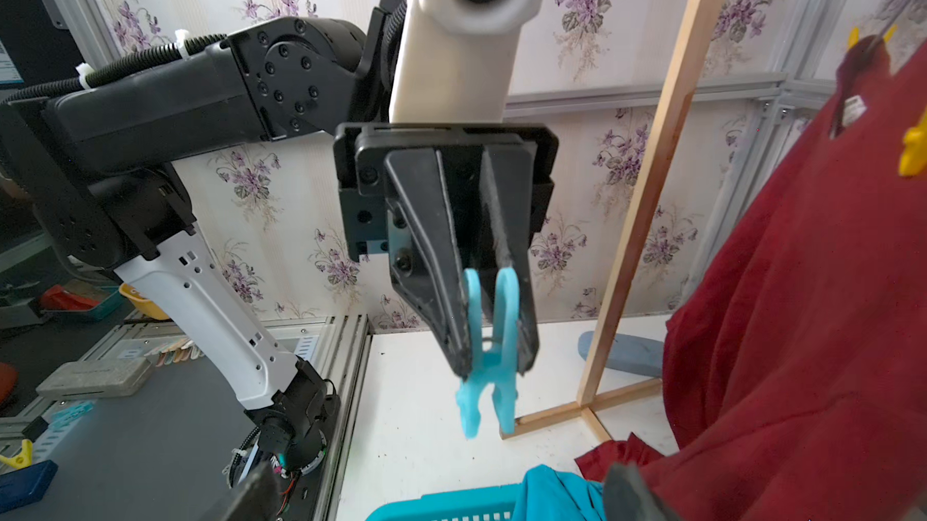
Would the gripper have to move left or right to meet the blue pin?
Right.

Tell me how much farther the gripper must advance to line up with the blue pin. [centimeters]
About 2.8 cm.

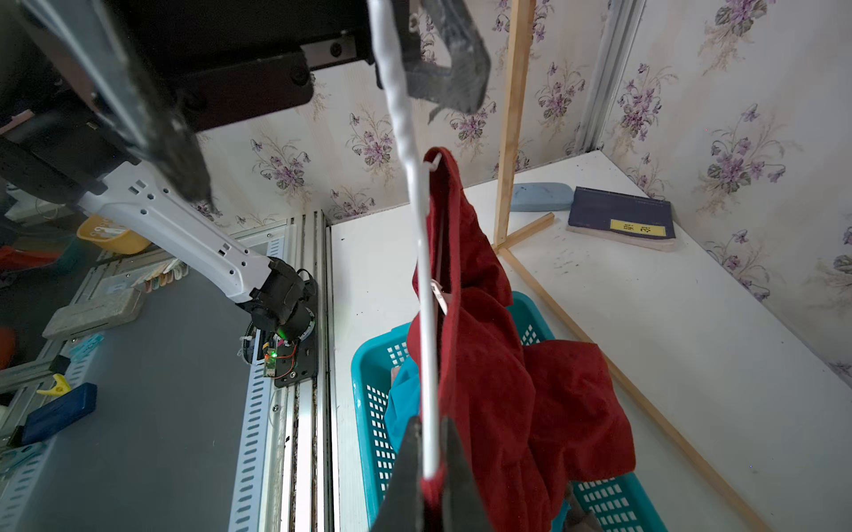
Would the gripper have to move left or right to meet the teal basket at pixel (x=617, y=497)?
Right.

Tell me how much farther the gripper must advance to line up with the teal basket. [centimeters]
About 11.3 cm.

